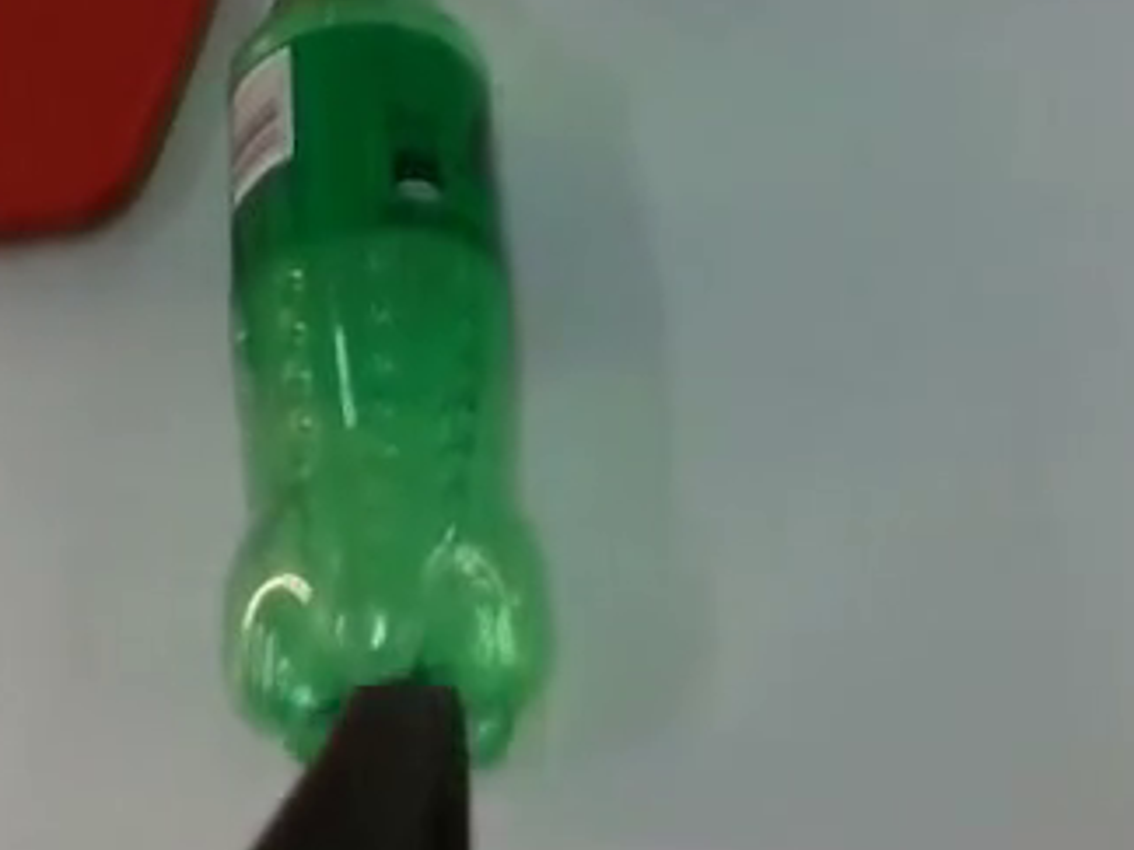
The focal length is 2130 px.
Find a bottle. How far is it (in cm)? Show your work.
Pixel: (390, 564)
Edge pixels: (232, 304), (509, 304)
Size in pixels = 509 - 232 = 277 px
Real size ≈ 5.6 cm
Distance = focal length * real size / size in pixels = 2130 * 5.6 / 277 = 43.1 cm
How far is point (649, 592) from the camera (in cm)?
43.3
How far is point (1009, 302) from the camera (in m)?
0.474
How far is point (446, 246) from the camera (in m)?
0.427
